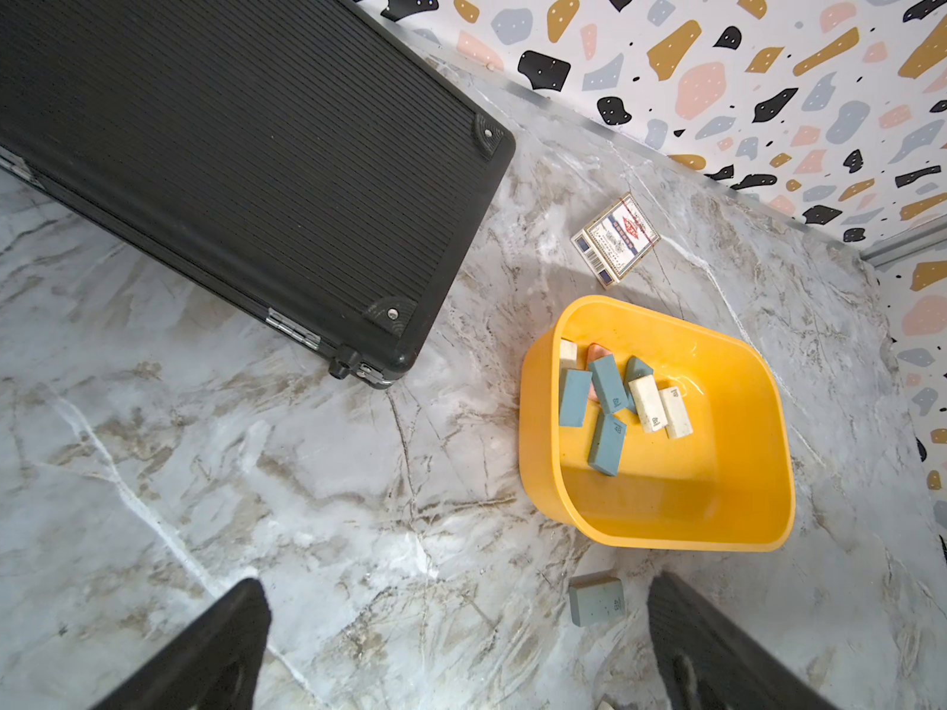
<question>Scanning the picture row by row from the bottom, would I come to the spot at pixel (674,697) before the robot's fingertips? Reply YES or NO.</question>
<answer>YES.</answer>
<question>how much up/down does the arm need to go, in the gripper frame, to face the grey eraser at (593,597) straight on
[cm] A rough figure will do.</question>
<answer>19 down</answer>
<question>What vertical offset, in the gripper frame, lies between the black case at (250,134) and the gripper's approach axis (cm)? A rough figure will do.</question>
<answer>10 up</answer>
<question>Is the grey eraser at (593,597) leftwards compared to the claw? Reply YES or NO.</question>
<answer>NO.</answer>
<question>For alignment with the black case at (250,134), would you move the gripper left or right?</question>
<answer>left</answer>
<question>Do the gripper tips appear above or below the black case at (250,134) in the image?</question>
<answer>Below.</answer>
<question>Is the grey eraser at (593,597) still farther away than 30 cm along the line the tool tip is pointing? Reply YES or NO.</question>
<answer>NO.</answer>
